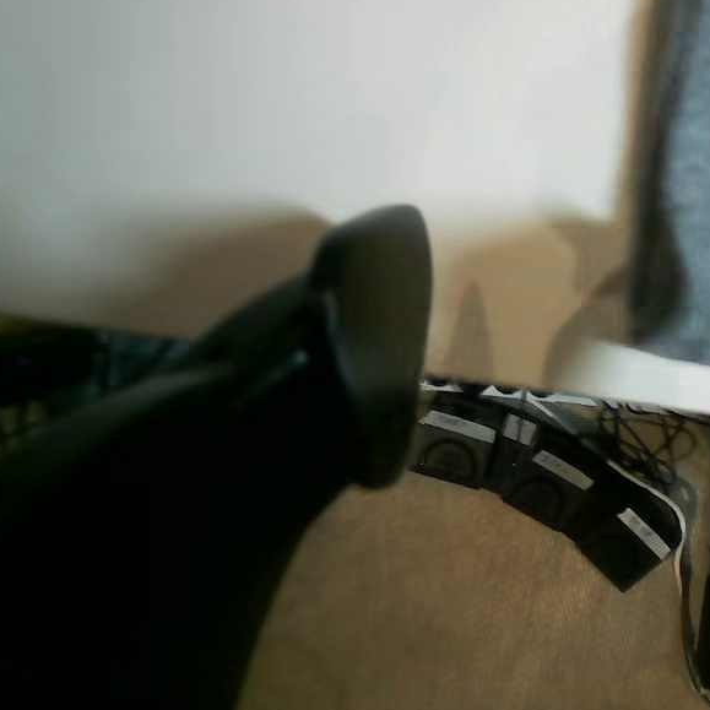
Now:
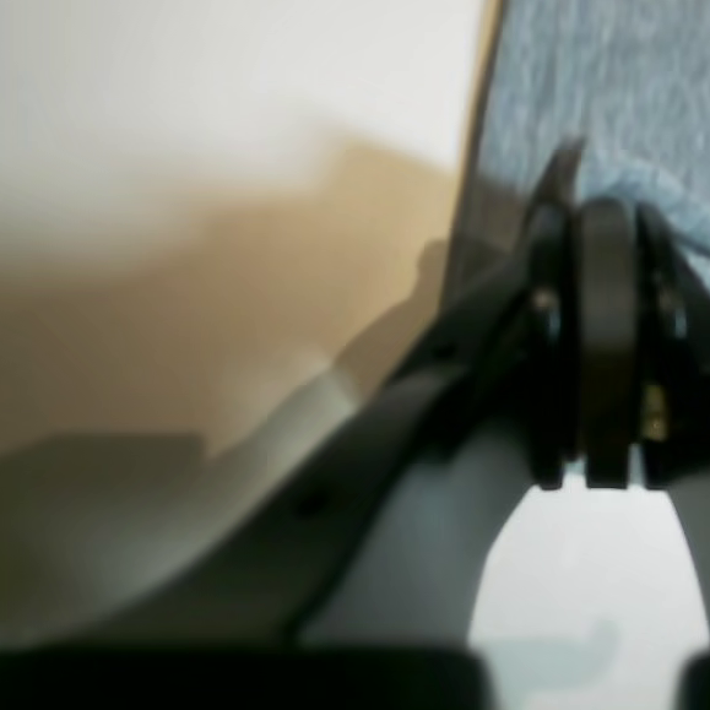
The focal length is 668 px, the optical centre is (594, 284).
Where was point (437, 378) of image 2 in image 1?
on the gripper
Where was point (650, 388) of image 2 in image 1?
on the gripper
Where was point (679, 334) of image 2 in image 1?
on the gripper
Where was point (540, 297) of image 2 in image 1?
on the gripper
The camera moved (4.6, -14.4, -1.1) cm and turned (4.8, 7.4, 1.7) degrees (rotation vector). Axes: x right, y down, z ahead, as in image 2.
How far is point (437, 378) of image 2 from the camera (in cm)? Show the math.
In image 1: it moves with the camera, so can't triangulate
Depth ~ 8.1 cm
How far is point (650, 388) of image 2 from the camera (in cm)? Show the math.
In image 1: it moves with the camera, so can't triangulate
Depth ~ 10.0 cm
